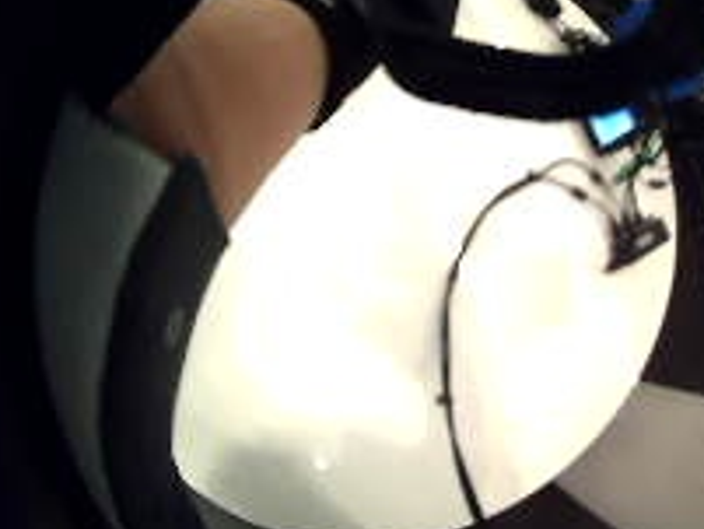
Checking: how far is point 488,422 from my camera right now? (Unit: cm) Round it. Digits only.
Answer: 24
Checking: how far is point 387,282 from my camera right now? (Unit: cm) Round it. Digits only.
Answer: 26
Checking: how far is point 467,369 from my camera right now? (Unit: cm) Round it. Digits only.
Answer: 25
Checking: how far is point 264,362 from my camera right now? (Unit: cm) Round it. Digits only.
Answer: 26
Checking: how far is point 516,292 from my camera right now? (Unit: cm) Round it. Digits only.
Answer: 26
